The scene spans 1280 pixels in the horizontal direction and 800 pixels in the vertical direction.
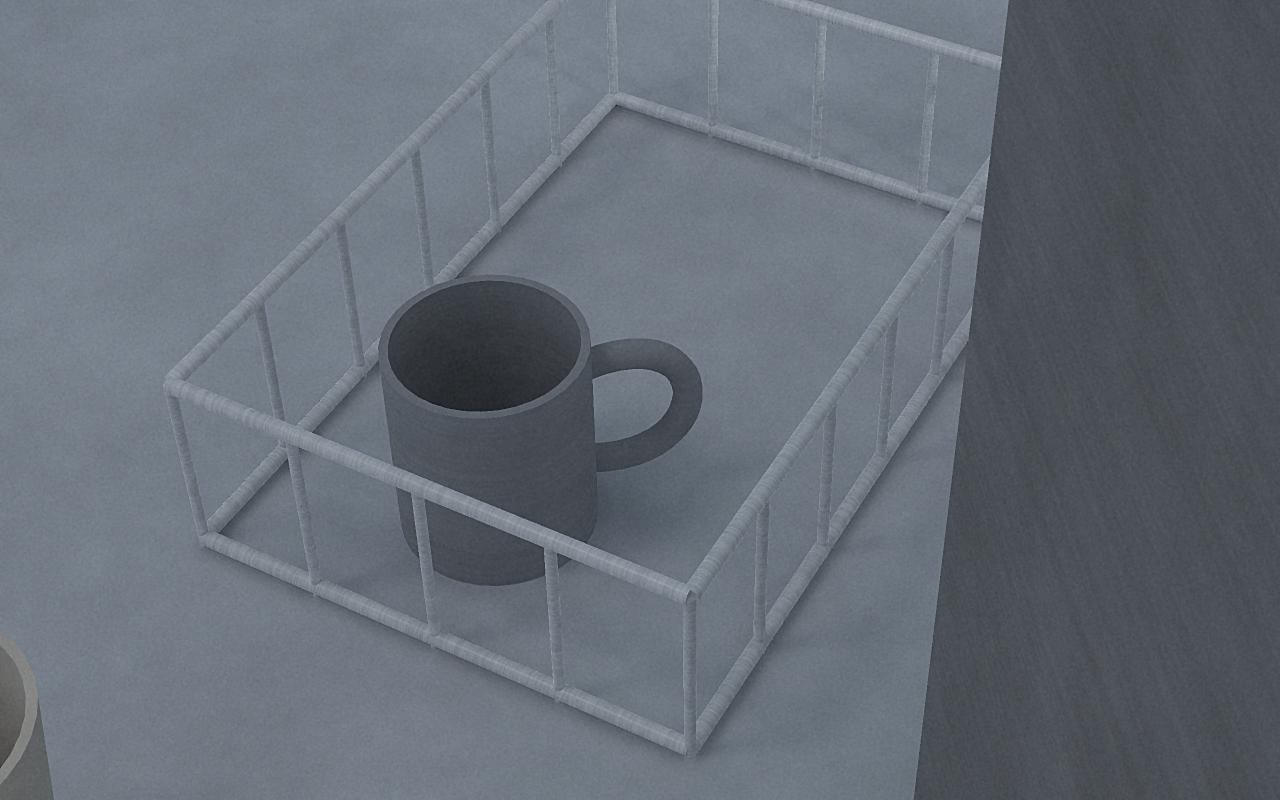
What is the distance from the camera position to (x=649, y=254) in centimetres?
83.5

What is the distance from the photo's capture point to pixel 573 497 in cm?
70.6

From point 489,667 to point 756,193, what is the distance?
0.258m

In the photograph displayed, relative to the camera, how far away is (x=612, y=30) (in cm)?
87.7

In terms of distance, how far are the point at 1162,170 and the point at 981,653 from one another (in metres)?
0.189

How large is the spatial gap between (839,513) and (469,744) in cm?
14.8

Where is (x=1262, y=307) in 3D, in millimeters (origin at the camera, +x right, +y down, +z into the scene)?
(89, -13, 312)

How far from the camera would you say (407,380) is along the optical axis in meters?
0.714

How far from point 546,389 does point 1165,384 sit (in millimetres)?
394

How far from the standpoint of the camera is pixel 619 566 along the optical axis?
2.033 ft

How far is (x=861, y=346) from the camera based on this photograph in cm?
68.3

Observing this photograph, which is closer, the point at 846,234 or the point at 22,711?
the point at 22,711

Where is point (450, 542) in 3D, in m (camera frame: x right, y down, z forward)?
(-0.061, 0.046, 0.705)

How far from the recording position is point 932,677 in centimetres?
57.2

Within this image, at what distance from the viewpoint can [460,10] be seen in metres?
0.955

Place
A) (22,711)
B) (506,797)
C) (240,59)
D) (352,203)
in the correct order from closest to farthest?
(22,711) → (506,797) → (352,203) → (240,59)

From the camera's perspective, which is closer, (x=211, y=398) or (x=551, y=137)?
(x=211, y=398)
